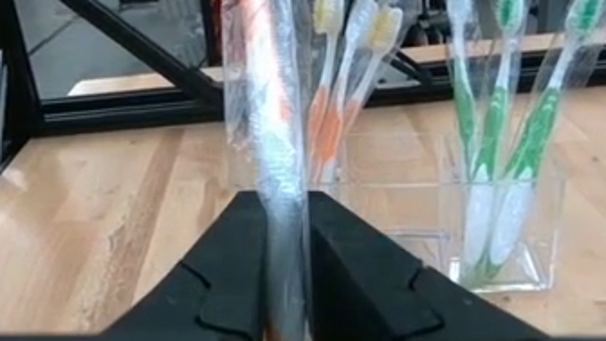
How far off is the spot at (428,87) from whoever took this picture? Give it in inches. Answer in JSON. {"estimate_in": 25}
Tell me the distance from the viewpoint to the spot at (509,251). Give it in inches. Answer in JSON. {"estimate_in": 15}
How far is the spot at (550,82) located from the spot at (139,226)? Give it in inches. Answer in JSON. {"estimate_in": 12}
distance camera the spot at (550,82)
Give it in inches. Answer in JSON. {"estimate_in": 14}
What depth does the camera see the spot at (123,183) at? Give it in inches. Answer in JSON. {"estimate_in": 21}
